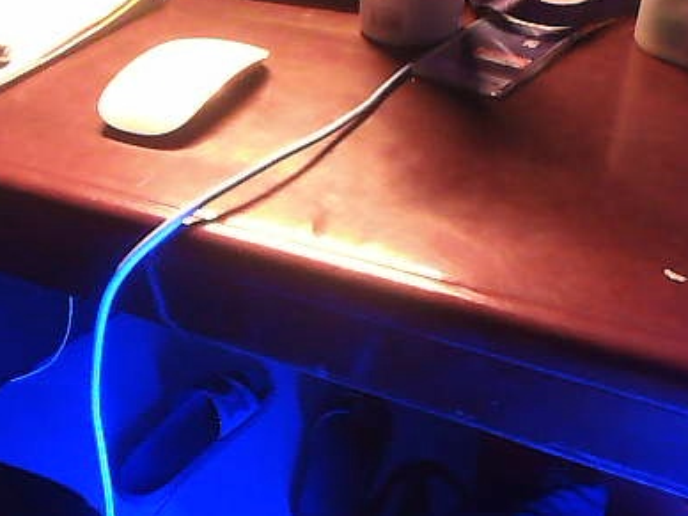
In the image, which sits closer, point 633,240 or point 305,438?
point 633,240

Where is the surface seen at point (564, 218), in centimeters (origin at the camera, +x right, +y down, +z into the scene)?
(9.4, -1.7, 34.5)

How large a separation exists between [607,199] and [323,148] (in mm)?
135

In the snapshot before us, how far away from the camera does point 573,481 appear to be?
0.799 meters

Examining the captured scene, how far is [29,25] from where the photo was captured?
513 mm

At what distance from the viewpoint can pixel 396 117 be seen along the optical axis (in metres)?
0.423

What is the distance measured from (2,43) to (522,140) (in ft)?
1.016

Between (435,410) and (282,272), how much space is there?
8.4 centimetres

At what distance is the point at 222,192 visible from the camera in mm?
364

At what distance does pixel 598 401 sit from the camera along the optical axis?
0.959 feet

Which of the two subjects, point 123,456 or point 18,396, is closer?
point 123,456

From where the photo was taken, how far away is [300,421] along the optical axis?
130.4 cm

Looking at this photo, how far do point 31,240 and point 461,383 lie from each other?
0.217 m

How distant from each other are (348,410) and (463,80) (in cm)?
88.4

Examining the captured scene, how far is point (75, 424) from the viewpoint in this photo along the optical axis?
1314 mm

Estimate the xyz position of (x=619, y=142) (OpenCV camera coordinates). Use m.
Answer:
(0.134, -0.056, 0.397)

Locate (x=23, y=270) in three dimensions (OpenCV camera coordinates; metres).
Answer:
(-0.159, 0.006, 0.397)

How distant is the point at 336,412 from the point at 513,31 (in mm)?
858

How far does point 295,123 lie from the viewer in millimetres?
420

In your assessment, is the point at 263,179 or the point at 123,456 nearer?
the point at 263,179

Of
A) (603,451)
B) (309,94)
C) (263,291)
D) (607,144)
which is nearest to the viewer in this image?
(603,451)

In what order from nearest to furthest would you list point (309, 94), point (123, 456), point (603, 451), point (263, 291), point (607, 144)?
point (603, 451) → point (263, 291) → point (607, 144) → point (309, 94) → point (123, 456)

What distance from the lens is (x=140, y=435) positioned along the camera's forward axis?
123.6cm
